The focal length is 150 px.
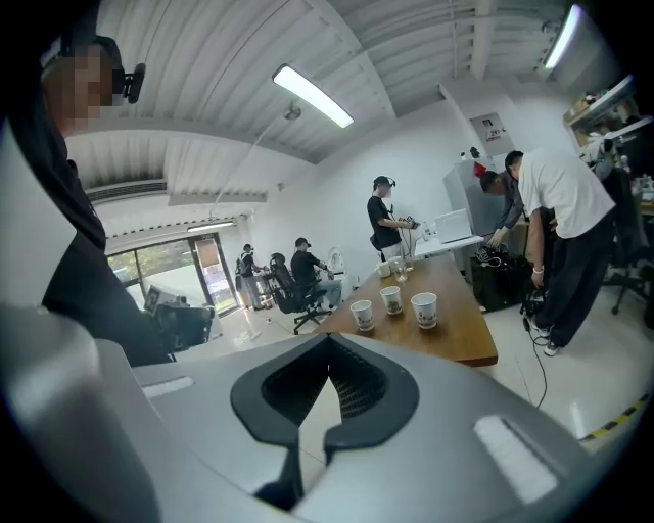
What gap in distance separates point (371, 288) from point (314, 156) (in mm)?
2995

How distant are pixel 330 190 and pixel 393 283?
2451 millimetres

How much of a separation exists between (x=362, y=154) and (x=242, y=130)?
189.3cm

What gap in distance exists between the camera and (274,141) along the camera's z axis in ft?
6.795

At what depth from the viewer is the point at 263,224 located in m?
4.222

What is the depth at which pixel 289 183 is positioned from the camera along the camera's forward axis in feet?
11.059

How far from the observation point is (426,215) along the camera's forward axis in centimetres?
201.1

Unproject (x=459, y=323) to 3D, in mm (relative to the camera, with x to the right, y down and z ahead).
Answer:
(370, 190, 341)

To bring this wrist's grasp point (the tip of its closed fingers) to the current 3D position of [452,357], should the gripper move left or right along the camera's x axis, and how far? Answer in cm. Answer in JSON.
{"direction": "right", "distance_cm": 28.4}

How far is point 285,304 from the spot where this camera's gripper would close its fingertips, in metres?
2.006

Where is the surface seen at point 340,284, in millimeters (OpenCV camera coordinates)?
(185, 444, 2406)

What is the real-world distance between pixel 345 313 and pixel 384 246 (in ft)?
4.459

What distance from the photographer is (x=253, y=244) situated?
468.1 cm

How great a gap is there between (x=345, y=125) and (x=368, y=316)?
7.335 feet

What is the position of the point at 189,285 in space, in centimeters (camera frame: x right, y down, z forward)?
(-393.0, 82.2, 344.3)

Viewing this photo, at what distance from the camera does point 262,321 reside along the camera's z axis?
2897 millimetres

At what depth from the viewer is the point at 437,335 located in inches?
13.41

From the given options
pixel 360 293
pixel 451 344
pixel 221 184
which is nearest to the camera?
pixel 451 344

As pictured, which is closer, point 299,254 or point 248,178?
point 299,254

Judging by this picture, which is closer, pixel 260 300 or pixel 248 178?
pixel 248 178

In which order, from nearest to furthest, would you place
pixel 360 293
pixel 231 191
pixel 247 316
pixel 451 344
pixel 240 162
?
pixel 451 344
pixel 360 293
pixel 240 162
pixel 231 191
pixel 247 316

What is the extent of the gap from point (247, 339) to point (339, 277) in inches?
76.36

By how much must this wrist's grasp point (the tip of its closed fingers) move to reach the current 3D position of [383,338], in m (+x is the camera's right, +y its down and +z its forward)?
(0.173, 0.197, 0.316)

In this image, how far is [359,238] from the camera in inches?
106.18

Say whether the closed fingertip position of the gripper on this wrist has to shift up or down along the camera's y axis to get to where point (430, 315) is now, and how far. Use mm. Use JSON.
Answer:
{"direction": "down", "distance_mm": 113}

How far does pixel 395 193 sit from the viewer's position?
2.191 metres

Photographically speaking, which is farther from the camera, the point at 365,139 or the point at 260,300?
the point at 260,300
